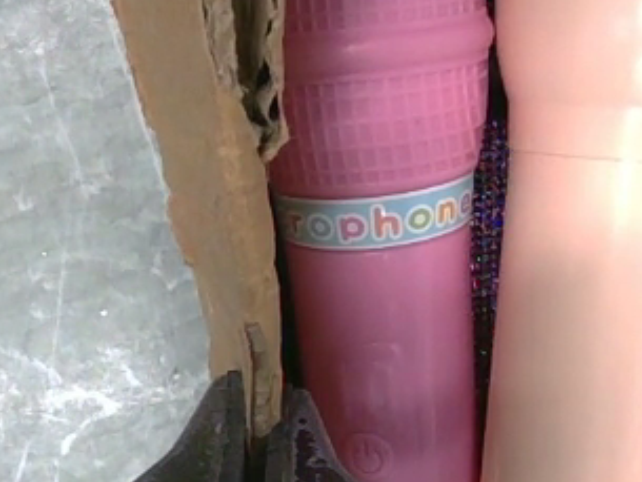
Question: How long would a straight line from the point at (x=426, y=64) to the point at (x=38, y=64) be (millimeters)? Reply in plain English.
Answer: The distance from the point at (x=426, y=64) to the point at (x=38, y=64) is 155 mm.

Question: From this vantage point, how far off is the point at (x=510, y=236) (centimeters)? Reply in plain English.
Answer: Relative to the camera, the point at (x=510, y=236) sits at a depth of 15.9 cm.

